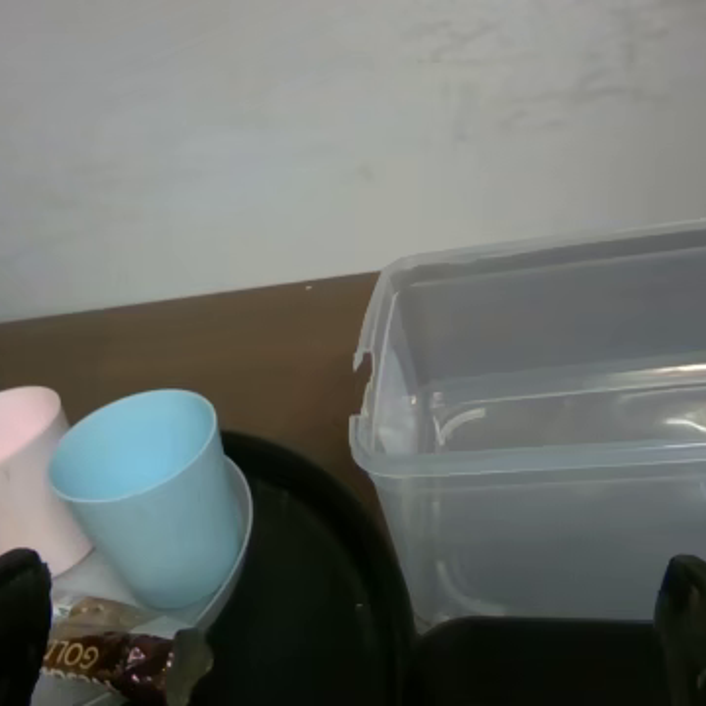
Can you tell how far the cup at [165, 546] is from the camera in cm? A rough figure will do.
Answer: Roughly 27 centimetres.
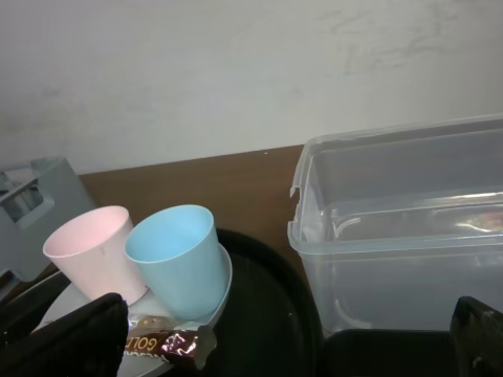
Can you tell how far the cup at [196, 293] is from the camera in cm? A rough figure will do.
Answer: Roughly 28 centimetres.
